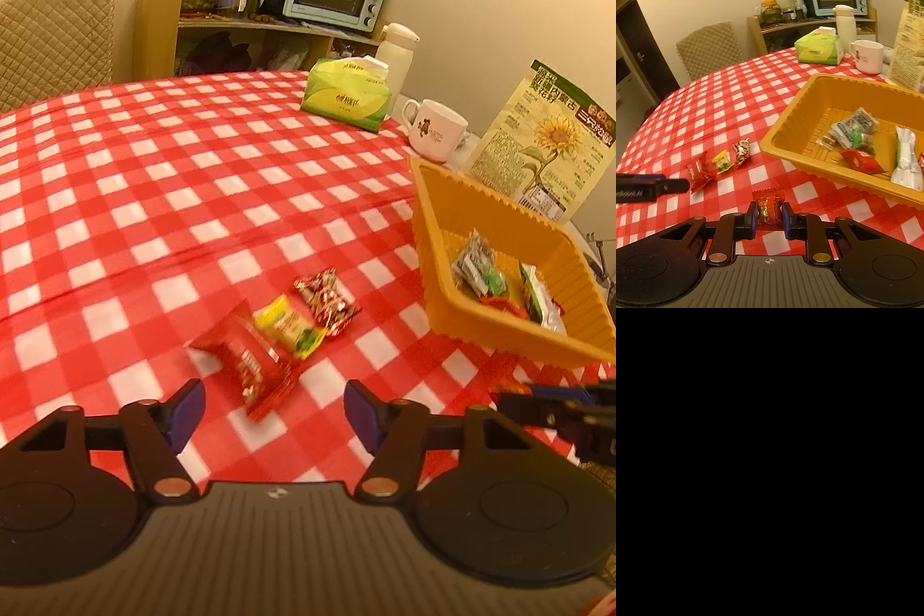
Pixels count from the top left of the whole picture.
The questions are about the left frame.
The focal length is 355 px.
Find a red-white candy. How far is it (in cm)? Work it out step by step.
Pixel: (326, 301)
Endpoints: (312, 276), (344, 326)
Size in pixels = sqrt((344 - 312)^2 + (326 - 276)^2) = 59 px
Physical size: about 4.5 cm
Distance from the camera = focal length * physical size / size in pixels = 355 * 4.5 / 59 = 27.1 cm
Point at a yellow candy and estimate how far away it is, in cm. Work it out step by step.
Pixel: (289, 327)
Endpoints: (264, 307), (315, 350)
Size in pixels = sqrt((315 - 264)^2 + (350 - 307)^2) = 67 px
Physical size: about 4.8 cm
Distance from the camera = focal length * physical size / size in pixels = 355 * 4.8 / 67 = 25.4 cm
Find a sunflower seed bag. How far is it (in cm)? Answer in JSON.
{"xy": [547, 142], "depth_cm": 39.0}
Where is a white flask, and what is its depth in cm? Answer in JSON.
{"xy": [398, 50], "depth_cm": 50.7}
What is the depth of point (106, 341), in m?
0.22
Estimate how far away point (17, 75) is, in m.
0.67
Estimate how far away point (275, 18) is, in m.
0.99
